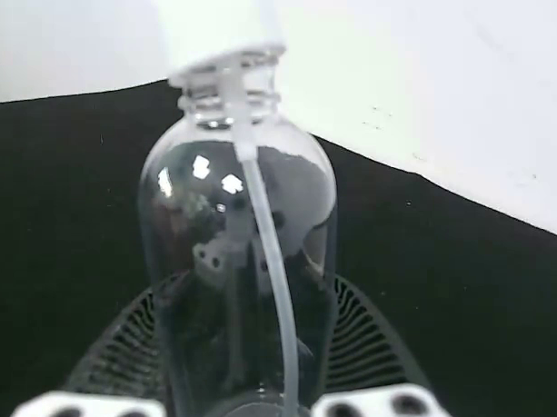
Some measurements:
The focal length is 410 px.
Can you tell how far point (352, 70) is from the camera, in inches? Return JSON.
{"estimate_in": 14.0}
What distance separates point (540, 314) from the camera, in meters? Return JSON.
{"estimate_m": 0.199}
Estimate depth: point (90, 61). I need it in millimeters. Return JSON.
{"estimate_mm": 575}
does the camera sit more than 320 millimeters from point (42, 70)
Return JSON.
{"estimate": true}
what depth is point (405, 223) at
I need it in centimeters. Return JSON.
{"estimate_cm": 24.7}
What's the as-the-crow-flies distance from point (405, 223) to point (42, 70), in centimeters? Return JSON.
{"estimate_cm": 65.9}
